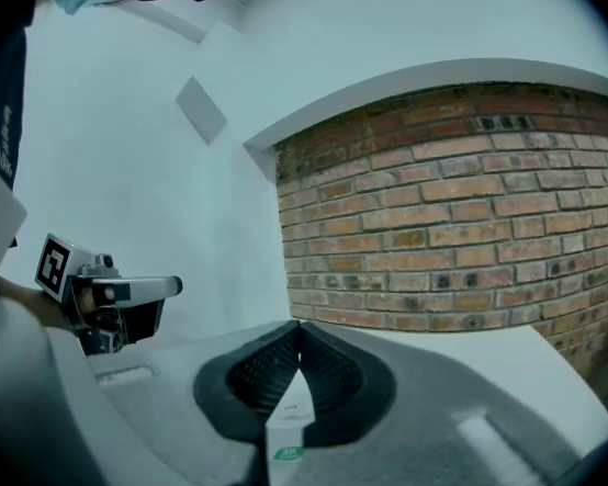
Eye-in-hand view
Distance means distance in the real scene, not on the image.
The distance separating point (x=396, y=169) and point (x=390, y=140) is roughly 9 centimetres.
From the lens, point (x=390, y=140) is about 43 centimetres away.
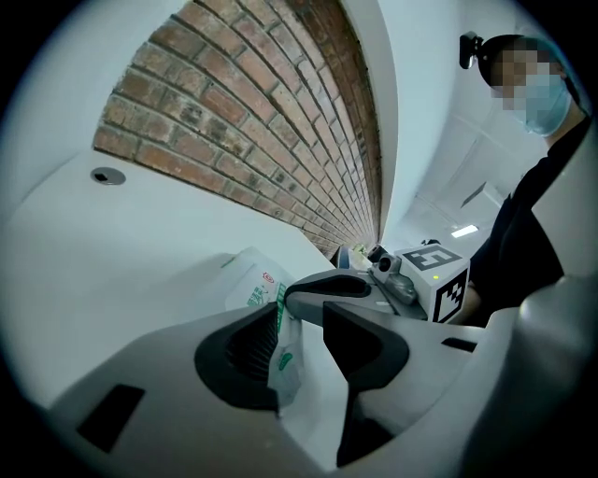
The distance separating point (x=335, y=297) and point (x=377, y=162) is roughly 110 centimetres.
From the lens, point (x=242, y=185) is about 41 centimetres away.
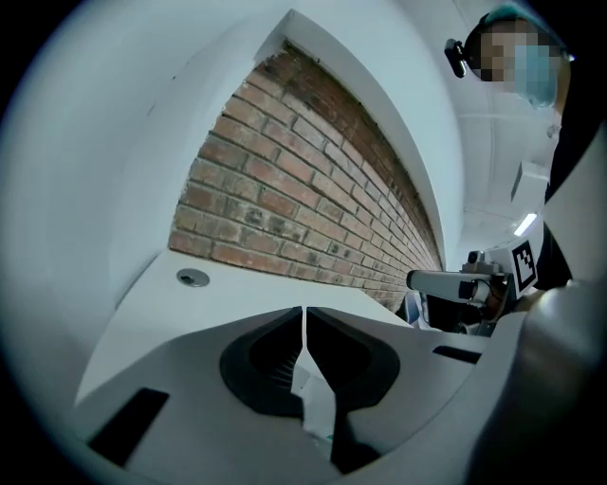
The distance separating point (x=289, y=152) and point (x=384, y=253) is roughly 75 centimetres.
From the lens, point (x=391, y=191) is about 66 centimetres away.
